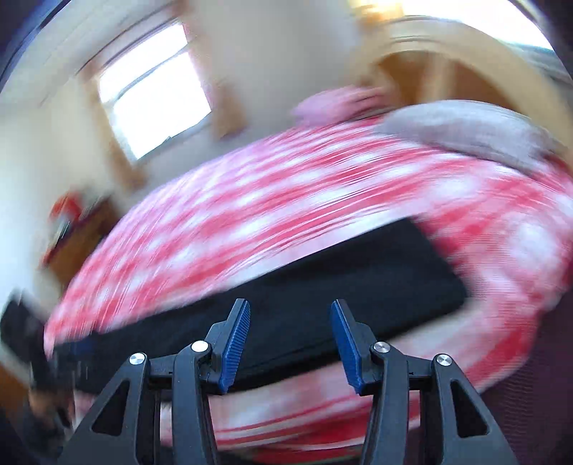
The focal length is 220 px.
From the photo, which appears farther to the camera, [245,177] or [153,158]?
[153,158]

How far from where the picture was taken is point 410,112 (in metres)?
0.530

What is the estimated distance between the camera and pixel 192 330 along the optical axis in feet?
0.822

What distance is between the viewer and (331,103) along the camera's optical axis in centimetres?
95.8

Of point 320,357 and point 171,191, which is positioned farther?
point 171,191

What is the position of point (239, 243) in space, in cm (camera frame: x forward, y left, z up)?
(38.7, 8.6, 0.5)

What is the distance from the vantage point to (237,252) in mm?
362

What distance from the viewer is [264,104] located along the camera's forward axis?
1926 mm

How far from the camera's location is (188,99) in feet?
5.936

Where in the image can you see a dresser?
(78, 229)

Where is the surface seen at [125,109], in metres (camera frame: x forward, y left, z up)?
(1.658, 1.888, 1.599)

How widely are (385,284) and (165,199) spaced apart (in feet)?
3.732

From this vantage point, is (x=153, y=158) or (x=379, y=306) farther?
(x=153, y=158)

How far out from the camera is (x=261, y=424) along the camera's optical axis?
131 mm

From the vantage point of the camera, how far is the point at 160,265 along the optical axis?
1.481 feet

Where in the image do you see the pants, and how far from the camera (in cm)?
[322, 286], 21.4 cm

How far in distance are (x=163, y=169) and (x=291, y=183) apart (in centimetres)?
222.9

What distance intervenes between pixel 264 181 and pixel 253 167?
0.224 m

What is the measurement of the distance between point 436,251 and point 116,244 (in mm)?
1071
